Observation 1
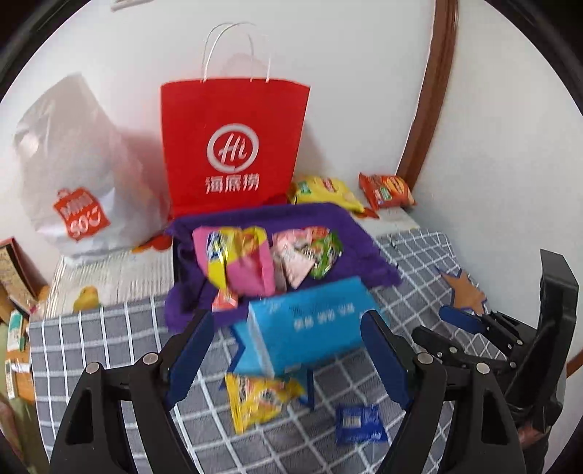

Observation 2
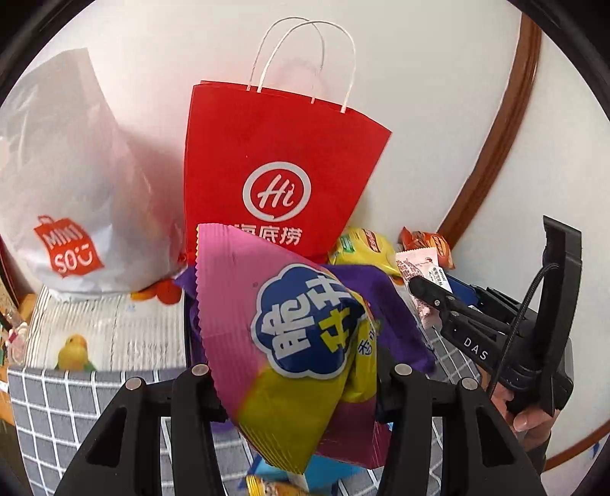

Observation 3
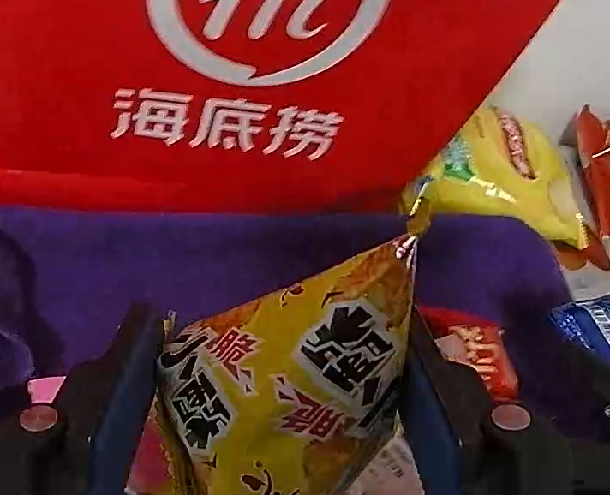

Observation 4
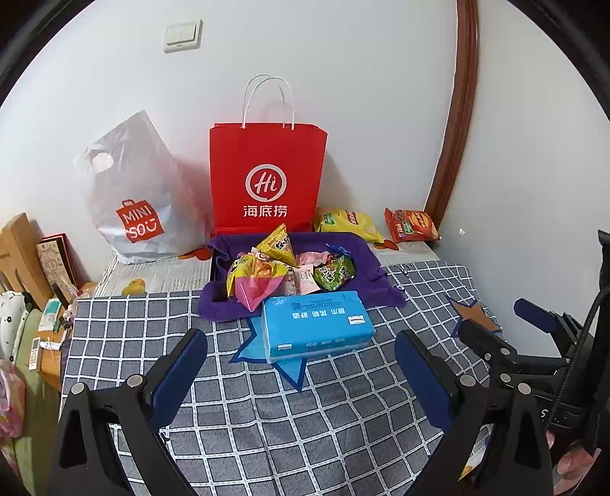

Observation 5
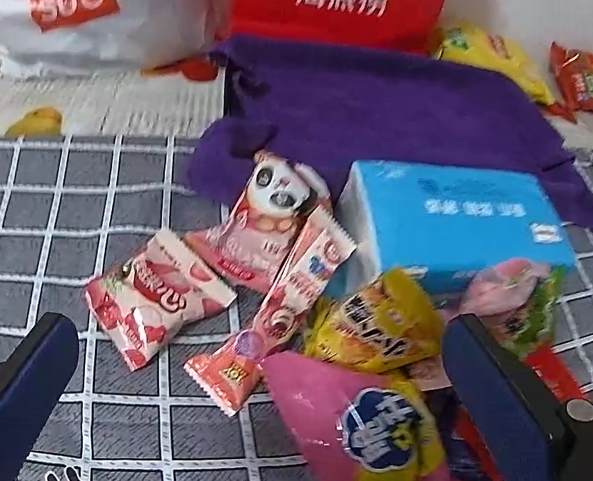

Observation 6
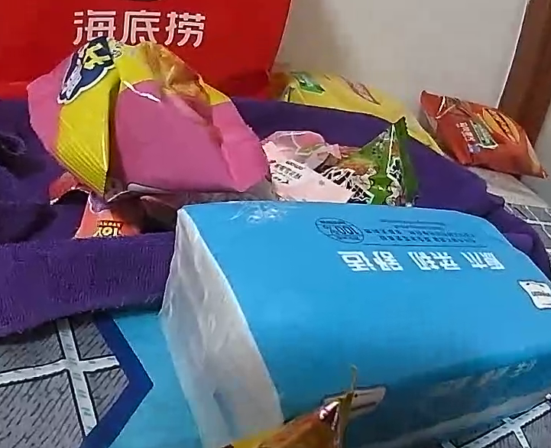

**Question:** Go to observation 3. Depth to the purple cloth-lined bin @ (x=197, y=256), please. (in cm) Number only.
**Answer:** 25.6

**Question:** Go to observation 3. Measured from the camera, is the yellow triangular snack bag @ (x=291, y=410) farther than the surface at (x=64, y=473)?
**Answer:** Yes

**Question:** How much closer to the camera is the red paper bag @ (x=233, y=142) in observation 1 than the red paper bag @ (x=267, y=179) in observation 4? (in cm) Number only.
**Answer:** 13.5

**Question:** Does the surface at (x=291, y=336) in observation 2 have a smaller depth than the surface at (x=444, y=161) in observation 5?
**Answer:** Yes

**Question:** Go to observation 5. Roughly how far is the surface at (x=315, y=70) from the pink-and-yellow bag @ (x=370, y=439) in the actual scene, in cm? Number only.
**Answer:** 37.7

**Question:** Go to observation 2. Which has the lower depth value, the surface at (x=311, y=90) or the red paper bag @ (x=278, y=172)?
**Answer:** red paper bag @ (x=278, y=172)

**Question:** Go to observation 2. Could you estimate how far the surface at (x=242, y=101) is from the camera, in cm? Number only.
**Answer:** 18.1

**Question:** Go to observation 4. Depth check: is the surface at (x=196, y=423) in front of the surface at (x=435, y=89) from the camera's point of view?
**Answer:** Yes

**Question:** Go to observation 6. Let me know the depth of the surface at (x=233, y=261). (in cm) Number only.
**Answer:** 12.9

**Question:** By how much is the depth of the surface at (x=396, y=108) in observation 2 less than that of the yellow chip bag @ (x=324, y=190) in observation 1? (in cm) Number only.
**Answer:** 15.4

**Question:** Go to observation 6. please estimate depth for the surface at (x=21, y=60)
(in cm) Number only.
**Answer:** 29.2

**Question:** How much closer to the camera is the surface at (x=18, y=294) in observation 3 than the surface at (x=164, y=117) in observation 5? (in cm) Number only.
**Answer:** 16.1

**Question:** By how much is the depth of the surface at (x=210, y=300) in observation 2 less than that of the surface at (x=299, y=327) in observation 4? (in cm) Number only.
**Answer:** 24.2

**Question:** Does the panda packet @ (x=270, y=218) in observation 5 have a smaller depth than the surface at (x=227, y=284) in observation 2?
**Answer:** No

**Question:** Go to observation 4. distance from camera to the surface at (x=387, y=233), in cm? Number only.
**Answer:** 67.9

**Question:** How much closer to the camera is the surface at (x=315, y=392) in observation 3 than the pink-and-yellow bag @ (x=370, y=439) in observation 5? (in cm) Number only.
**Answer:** 7.9

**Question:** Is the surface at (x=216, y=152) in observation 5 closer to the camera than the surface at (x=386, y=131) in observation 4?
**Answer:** Yes

